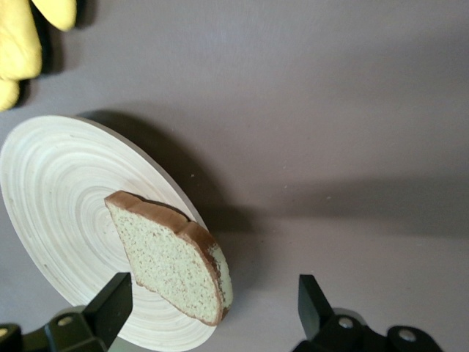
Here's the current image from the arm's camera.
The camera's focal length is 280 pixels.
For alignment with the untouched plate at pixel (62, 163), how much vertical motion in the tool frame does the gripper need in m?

Approximately 0.059 meters up.

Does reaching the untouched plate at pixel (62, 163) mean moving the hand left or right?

Left for the untouched plate at pixel (62, 163).

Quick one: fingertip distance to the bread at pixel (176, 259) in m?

Estimated at 0.082 meters.

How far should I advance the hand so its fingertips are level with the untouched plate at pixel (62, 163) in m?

The untouched plate at pixel (62, 163): 0.141 meters.

